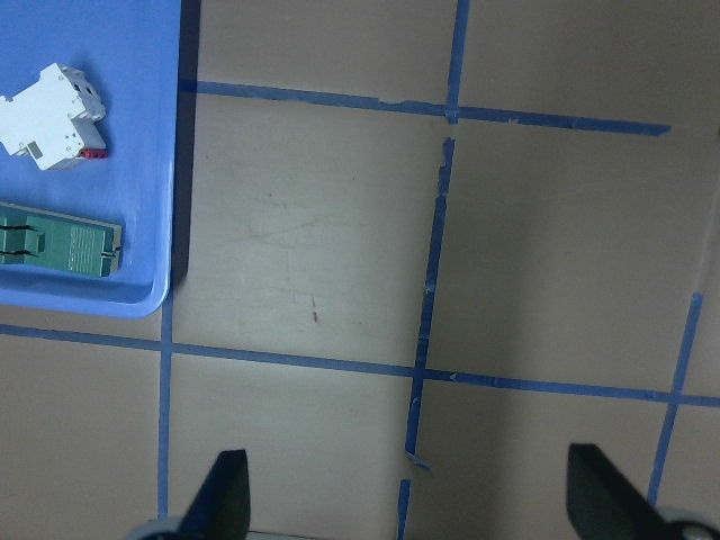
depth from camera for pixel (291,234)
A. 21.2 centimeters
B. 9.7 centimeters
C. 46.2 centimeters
C.
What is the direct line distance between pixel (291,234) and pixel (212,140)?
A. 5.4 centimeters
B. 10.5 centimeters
B.
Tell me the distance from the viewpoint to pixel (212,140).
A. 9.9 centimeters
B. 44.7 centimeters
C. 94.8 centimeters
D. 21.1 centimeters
B.
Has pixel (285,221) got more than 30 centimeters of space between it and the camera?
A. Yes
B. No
A.
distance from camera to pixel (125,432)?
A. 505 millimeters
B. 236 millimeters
A.
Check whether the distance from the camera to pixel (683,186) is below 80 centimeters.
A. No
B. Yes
B.
